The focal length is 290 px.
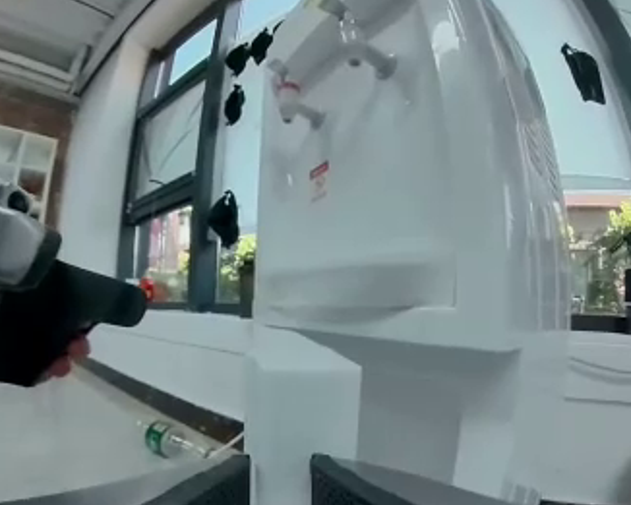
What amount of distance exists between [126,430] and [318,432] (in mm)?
999

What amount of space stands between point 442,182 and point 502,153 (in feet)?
0.165

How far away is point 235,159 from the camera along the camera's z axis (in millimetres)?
1411

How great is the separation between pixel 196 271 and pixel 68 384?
0.941 meters

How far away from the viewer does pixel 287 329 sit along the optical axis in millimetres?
299

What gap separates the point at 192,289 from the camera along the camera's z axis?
1.289m

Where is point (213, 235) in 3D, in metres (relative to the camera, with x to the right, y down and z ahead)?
(-0.488, -0.096, 1.383)

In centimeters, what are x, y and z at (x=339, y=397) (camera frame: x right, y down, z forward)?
(1.0, 5.4, 10.0)

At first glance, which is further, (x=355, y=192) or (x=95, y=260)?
(x=95, y=260)

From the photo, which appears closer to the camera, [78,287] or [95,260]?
[78,287]

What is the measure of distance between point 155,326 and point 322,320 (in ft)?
3.188

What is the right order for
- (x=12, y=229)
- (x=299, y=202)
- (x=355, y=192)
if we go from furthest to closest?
(x=299, y=202) > (x=355, y=192) > (x=12, y=229)

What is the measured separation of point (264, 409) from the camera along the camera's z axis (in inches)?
3.69

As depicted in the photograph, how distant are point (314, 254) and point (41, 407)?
4.312 feet

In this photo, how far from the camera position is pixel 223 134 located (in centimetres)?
148.7

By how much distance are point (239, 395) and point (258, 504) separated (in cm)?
71.4

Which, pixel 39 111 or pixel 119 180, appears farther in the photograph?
pixel 39 111

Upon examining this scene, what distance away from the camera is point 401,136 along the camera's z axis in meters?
0.251

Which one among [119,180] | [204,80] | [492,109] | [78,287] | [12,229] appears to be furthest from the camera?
[119,180]

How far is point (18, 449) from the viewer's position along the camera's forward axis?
1.468 feet

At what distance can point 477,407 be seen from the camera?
170mm

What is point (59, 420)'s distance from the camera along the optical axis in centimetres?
68.0

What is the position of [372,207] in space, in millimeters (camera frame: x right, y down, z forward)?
(51, -40, 266)
